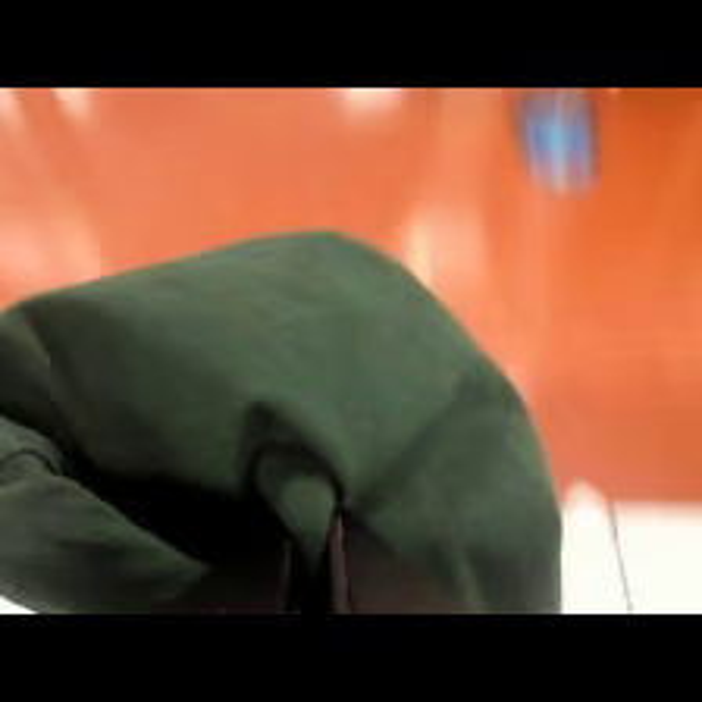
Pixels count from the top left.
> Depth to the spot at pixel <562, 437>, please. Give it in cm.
66.3
